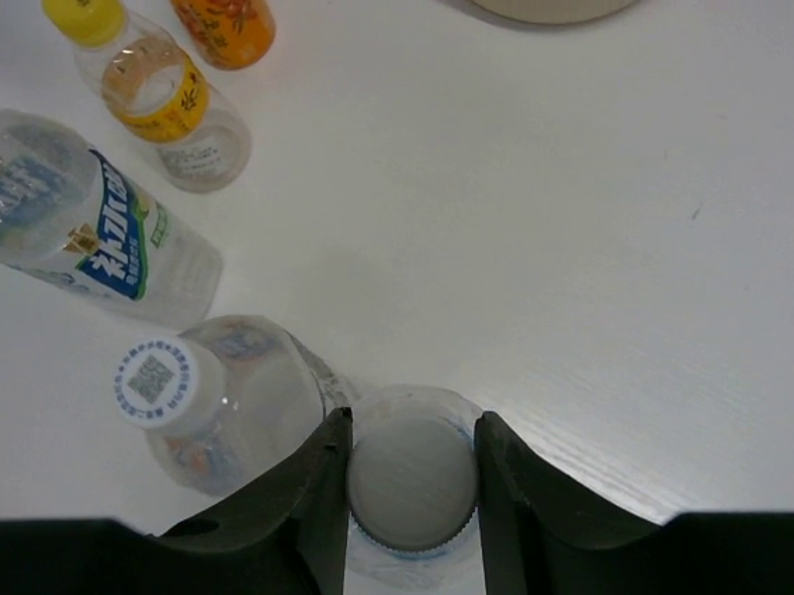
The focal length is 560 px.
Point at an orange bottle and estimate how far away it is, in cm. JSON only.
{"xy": [232, 31], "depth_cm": 37.9}
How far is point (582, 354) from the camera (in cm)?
34.8
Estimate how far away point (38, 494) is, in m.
0.363
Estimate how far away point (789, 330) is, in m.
0.339
